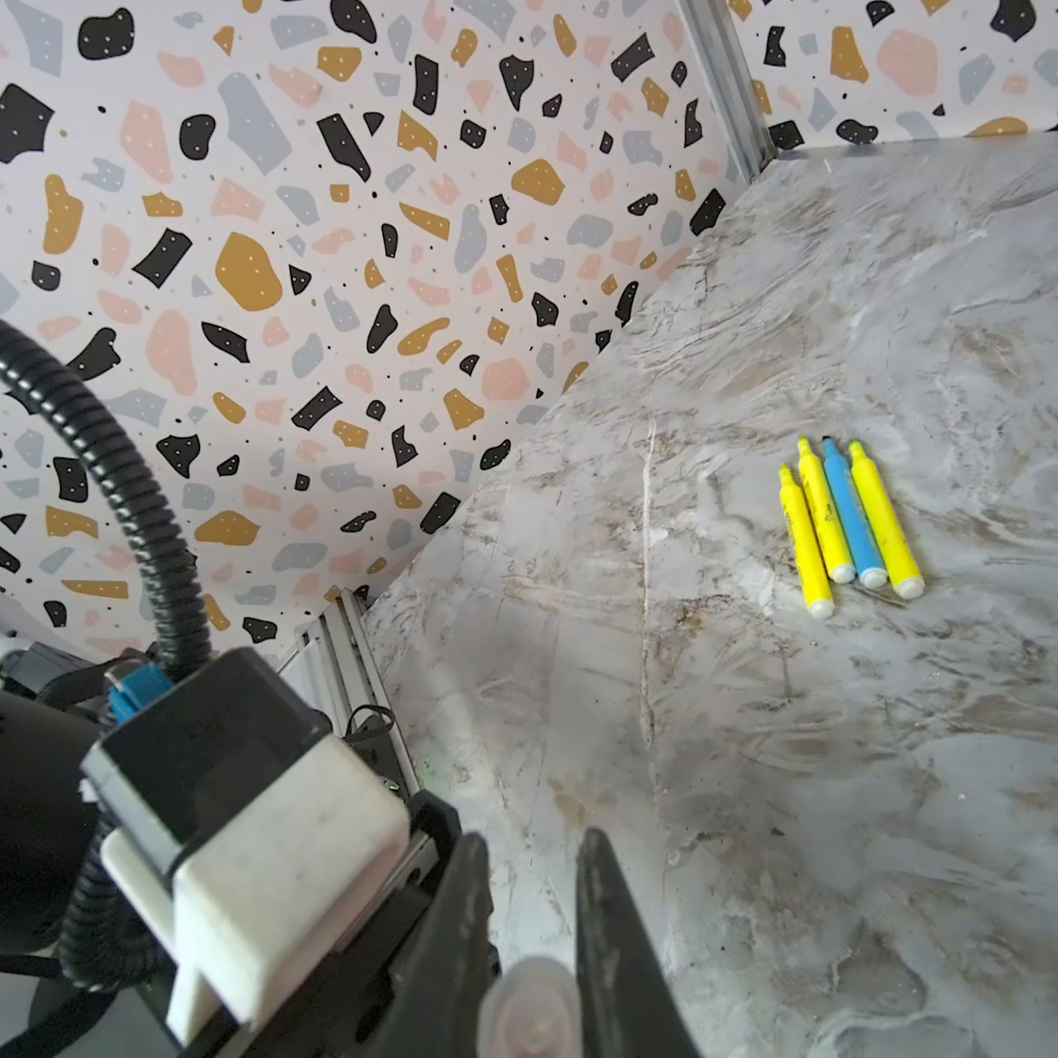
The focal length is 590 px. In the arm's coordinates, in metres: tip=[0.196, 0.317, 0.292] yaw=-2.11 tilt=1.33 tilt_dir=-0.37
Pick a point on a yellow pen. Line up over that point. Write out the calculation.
Yellow pen: pixel (883, 519)
Spot straight below the gripper: below the picture
Error right in the picture ≈ 0.100 m
Error up in the picture ≈ 0.236 m
Picture right, in the arm's axes = (cos(yaw), sin(yaw)) = (cos(-2.11), sin(-2.11)) = (-0.513, -0.858)
Picture up, in the arm's axes = (-sin(yaw), cos(yaw)) = (0.858, -0.513)
Move = error right × picture right + error up × picture up = 0.100 × (-0.513, -0.858) + 0.236 × (0.858, -0.513) = (0.151, -0.207) m
New position = tip + move = (0.196, 0.317) + (0.151, -0.207) = (0.347, 0.110) m
Length of the move = √(0.151² + (-0.207)²) = 0.256 m
Already lined up (within 0.02 m)? 0.256 ≥ 0.02, so no
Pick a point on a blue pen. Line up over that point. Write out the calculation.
Blue pen: pixel (872, 575)
Spot straight below the gripper: below the picture
Error right in the picture ≈ 0.080 m
Error up in the picture ≈ 0.204 m
Picture right, in the arm's axes = (cos(yaw), sin(yaw)) = (cos(-2.11), sin(-2.11)) = (-0.513, -0.858)
Picture up, in the arm's axes = (-sin(yaw), cos(yaw)) = (0.858, -0.513)
Move = error right × picture right + error up × picture up = 0.080 × (-0.513, -0.858) + 0.204 × (0.858, -0.513) = (0.134, -0.173) m
New position = tip + move = (0.196, 0.317) + (0.134, -0.173) = (0.330, 0.144) m
Length of the move = √(0.134² + (-0.173)²) = 0.219 m
Already lined up (within 0.02 m)? 0.219 ≥ 0.02, so no
